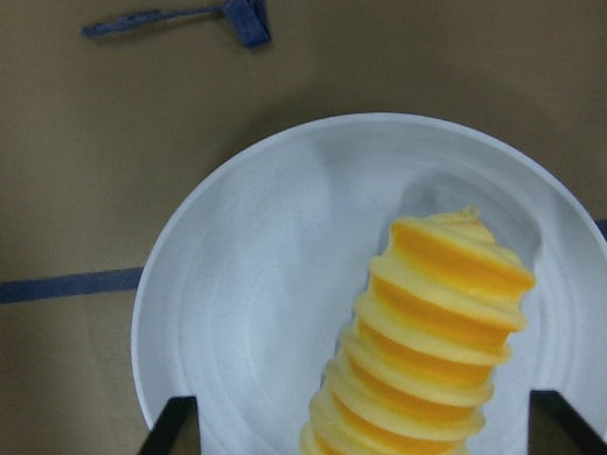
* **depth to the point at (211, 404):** 25.4 centimetres
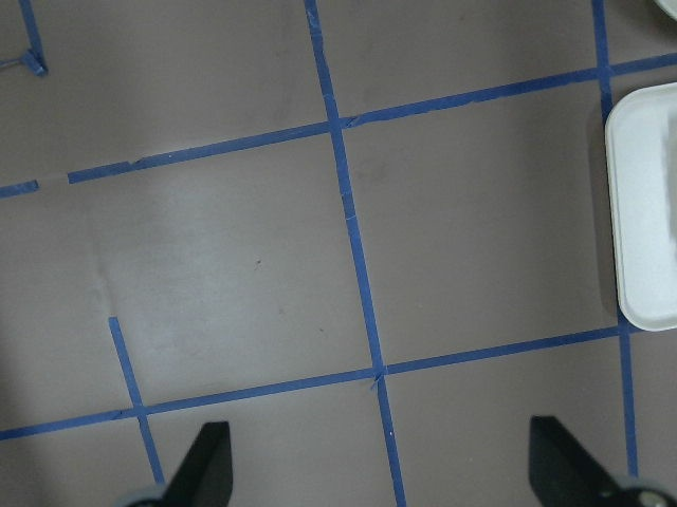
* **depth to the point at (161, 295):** 47.1 centimetres
